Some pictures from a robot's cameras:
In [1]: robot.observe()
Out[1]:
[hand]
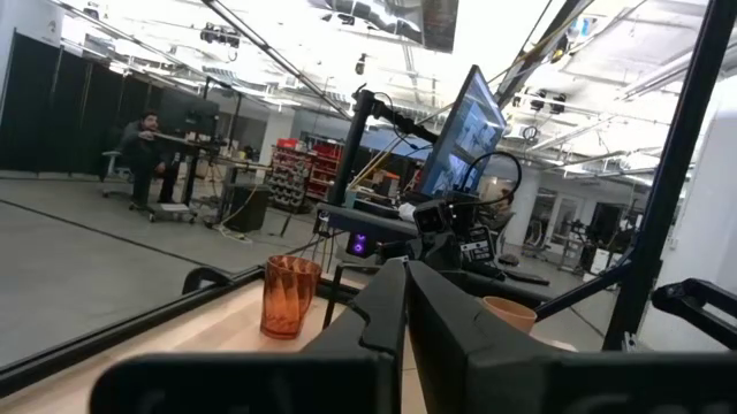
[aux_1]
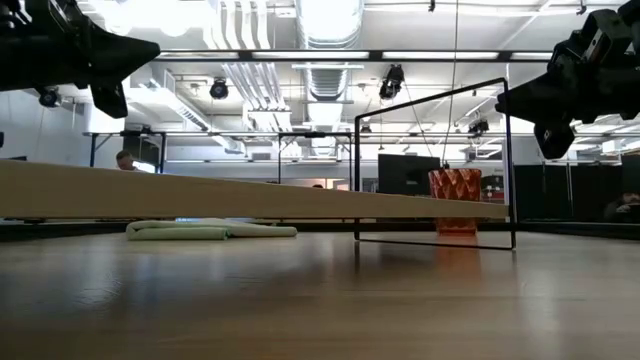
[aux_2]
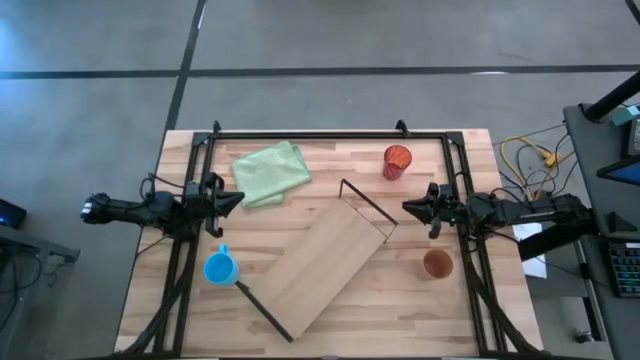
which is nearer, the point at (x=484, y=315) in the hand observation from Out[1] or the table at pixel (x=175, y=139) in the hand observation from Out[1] The point at (x=484, y=315) in the hand observation from Out[1], it seems.
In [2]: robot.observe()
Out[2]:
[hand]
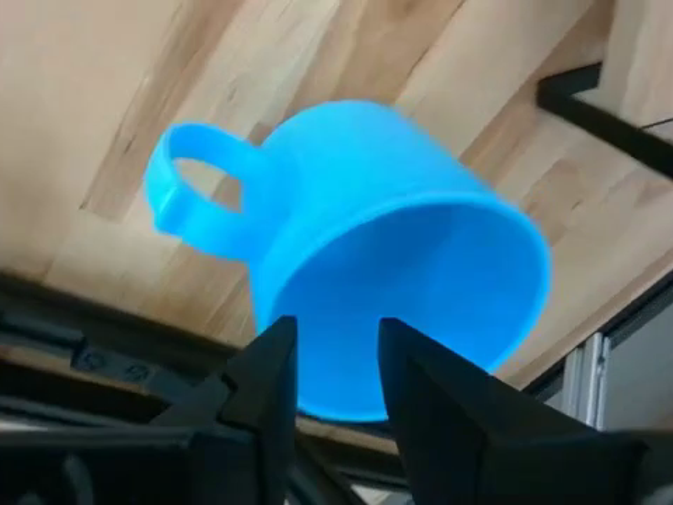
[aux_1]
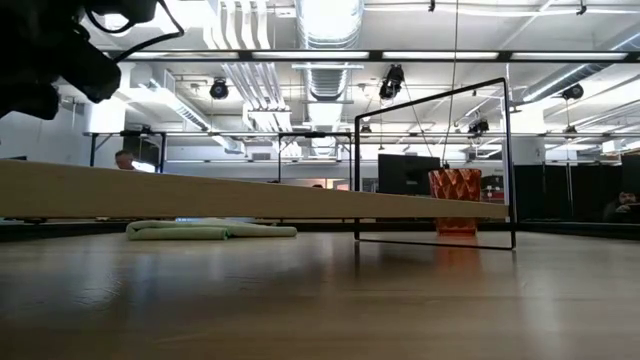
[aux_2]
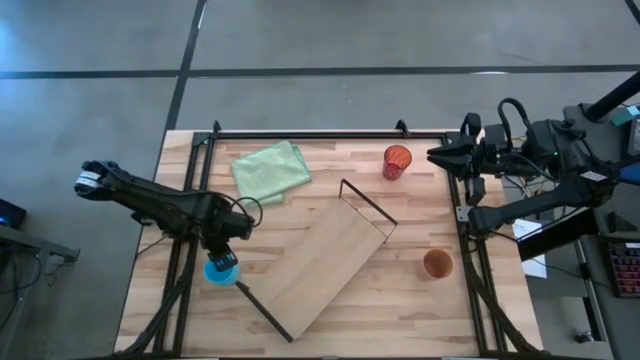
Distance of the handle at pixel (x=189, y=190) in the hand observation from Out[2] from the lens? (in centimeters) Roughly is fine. Close to 11cm.
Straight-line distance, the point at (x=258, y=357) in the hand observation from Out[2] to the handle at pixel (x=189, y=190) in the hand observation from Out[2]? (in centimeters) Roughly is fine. Just about 5cm.
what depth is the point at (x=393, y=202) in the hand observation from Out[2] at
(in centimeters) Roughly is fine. Close to 11cm.
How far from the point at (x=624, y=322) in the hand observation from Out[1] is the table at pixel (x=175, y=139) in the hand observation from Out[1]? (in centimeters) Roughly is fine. Just about 476cm.
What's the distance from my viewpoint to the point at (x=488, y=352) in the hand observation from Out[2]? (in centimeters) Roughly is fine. Close to 15cm.
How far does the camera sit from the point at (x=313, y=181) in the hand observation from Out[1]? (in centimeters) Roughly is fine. I'd say 537cm.
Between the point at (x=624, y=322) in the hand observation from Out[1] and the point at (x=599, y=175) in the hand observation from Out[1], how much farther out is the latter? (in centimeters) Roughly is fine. Roughly 442cm farther from the camera.
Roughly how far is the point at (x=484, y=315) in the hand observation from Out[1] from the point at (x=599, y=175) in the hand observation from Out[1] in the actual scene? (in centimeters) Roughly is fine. approx 599cm
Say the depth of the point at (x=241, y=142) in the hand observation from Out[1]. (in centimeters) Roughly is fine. 572cm from the camera.
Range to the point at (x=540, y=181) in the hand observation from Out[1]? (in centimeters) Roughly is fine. The camera is 545cm from the point at (x=540, y=181) in the hand observation from Out[1].
